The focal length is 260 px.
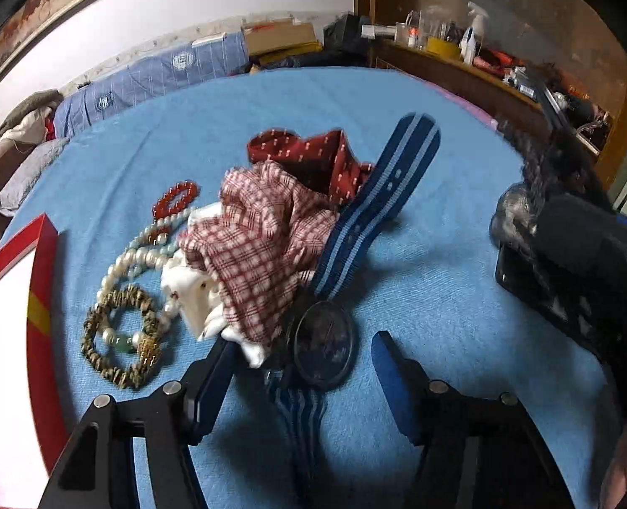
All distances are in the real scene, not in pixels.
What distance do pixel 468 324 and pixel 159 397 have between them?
0.507 ft

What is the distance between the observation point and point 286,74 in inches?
17.92

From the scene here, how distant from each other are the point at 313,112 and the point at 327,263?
0.27 meters

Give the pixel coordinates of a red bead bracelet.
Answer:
(175,198)

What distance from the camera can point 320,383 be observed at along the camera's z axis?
0.10 metres

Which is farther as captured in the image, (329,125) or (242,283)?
(329,125)

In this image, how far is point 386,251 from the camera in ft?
0.53

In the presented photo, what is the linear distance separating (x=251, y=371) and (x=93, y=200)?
0.26m

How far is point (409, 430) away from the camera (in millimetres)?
59

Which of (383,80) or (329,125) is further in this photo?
(383,80)

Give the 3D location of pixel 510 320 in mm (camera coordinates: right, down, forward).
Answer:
(129, 41, 128)

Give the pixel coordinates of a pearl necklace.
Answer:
[136,257]

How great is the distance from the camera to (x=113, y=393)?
96 millimetres

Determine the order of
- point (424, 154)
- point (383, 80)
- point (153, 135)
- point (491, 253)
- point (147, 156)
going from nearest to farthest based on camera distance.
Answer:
point (424, 154) < point (491, 253) < point (147, 156) < point (153, 135) < point (383, 80)

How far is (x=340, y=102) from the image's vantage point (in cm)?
33.0

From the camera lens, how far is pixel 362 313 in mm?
134

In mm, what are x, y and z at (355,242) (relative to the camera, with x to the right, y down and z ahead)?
(17, -5, 103)

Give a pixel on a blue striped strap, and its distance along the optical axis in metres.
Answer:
(374, 202), 0.091 metres

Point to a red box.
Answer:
(41, 307)

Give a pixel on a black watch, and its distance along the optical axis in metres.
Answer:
[322, 343], 0.110 metres

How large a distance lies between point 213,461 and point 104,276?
14.8 cm

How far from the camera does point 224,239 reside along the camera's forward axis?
3.88 inches

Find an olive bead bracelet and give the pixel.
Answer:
[118, 336]
